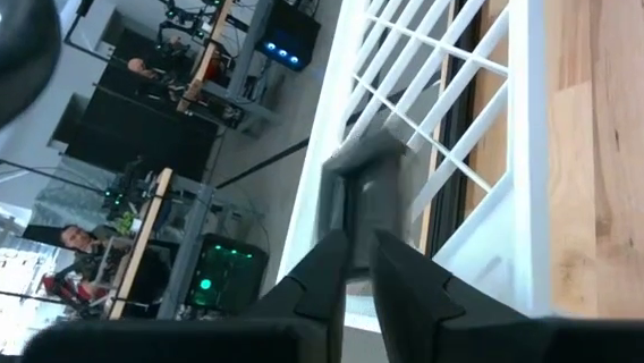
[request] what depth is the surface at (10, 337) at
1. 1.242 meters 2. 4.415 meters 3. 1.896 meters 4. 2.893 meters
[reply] 4
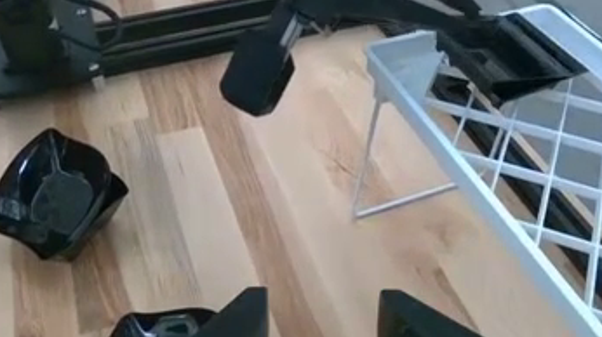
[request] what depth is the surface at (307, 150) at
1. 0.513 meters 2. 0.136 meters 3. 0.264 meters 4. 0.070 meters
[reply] 1
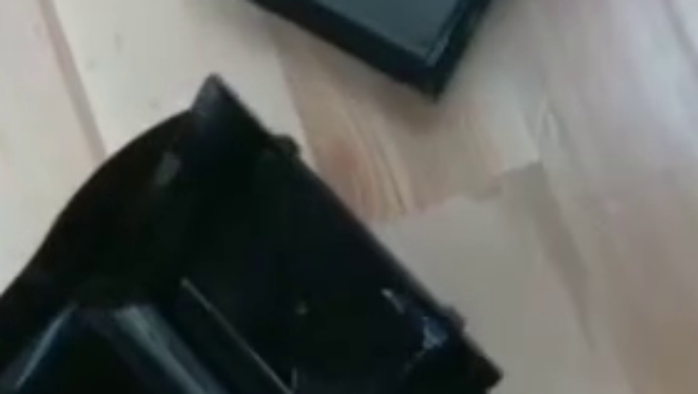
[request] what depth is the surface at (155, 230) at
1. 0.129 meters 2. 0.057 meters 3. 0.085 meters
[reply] 1
